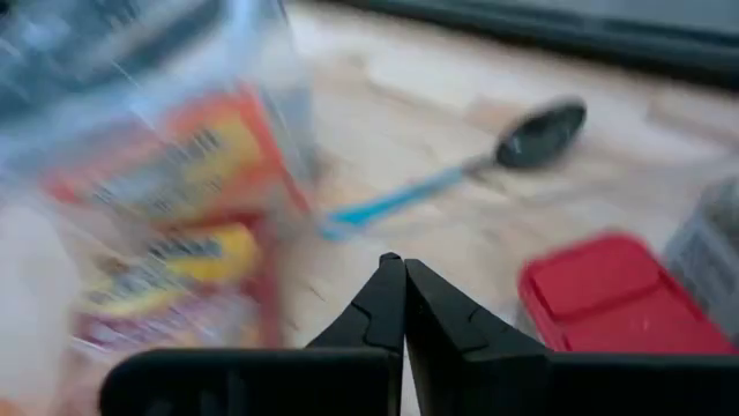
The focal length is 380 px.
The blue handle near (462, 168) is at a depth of 11 inches.
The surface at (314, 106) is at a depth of 15 inches.
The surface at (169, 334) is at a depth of 8 inches.
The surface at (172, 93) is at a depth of 7 inches.
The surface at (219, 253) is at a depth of 9 inches.
